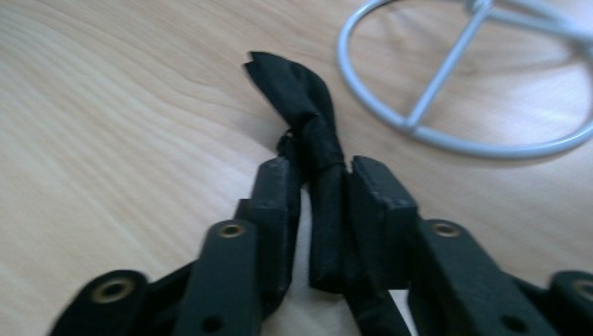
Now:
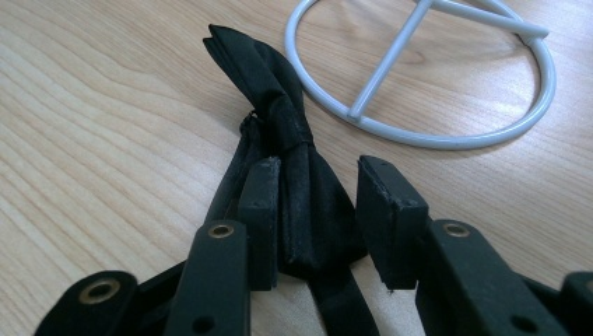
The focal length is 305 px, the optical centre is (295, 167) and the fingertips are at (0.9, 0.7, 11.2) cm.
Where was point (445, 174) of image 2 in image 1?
[501, 183]
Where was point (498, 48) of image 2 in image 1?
[553, 57]
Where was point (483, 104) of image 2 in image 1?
[538, 113]
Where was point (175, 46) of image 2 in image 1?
[234, 61]
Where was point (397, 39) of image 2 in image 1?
[454, 52]
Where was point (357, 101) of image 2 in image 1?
[413, 111]
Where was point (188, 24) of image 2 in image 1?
[244, 39]
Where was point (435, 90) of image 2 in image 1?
[489, 99]
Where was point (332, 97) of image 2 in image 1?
[387, 107]
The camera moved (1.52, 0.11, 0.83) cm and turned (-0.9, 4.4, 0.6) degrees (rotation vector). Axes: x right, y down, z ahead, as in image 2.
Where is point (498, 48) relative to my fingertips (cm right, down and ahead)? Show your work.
Same point in image 1: (553, 57)
Lens distortion: small
Without the rotation = (553, 57) rotated by (0.9, -4.4, -0.6) degrees = (515, 56)
Parallax in x = 515 - 498 = 17 px
Pixels from centre = 515 - 295 = 220 px
Depth = (focal length * move right - pixels from centre * move ahead) / parallax = (305 * 1.52 - 220 * 0.83) / 17 = (463.6 - 182.6) / 17 = 281 / 17 = 16.5 cm
Right of the camera = (x - centre x) * depth / focal length = (498 - 295) * 16.5 / 305 = 11.0 cm
Down from the camera = (y - centre y) * depth / focal length = (48 - 167) * 16.5 / 305 = -6.4 cm
Offset = (right, down, depth) - fingertips = (11.0, -6.4, 16.5) - (0.9, 0.7, 11.2) = (10.1, -7.1, 5.3) cm
Would closing now pinch that exact spot? no
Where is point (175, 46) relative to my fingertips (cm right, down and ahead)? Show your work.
Same point in image 1: (234, 61)
Lens distortion: small
Without the rotation = (234, 61) rotated by (0.9, -4.4, -0.6) degrees = (208, 54)
Parallax in x = 208 - 175 = 33 px
Pixels from centre = 208 - 295 = -87 px
Depth = (focal length * move right - pixels from centre * move ahead) / parallax = (305 * 1.52 - (-87) * 0.83) / 33 = (463.6 - (-72.21)) / 33 = 535.81 / 33 = 16.2 cm
Right of the camera = (x - centre x) * depth / focal length = (175 - 295) * 16.2 / 305 = -6.4 cm
Down from the camera = (y - centre y) * depth / focal length = (46 - 167) * 16.2 / 305 = -6.4 cm
Offset = (right, down, depth) - fingertips = (-6.4, -6.4, 16.2) - (0.9, 0.7, 11.2) = (-7.3, -7.1, 5.0) cm
Would closing now pinch that exact spot? no
